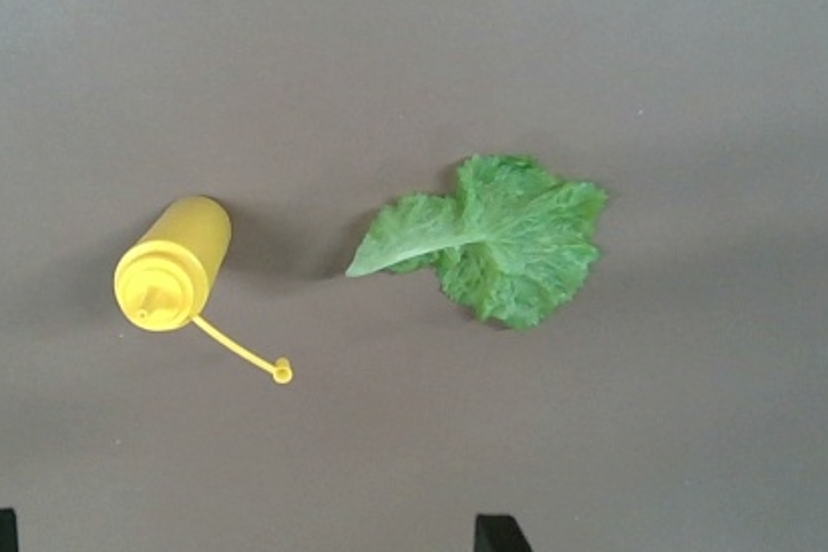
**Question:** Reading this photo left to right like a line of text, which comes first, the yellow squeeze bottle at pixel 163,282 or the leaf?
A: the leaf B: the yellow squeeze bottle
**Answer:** B

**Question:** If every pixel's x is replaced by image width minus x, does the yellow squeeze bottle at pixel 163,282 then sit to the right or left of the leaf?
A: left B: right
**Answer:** B

